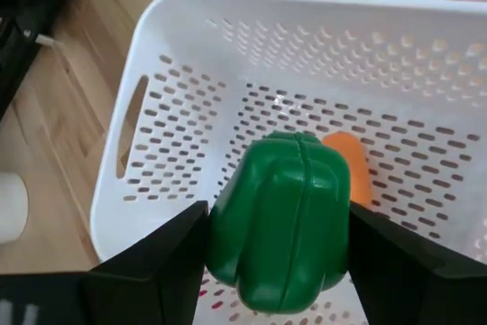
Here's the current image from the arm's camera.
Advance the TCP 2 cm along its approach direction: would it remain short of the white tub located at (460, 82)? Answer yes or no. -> yes
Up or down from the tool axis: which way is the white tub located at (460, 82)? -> up
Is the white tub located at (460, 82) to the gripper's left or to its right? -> right
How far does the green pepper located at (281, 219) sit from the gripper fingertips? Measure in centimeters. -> 2.8
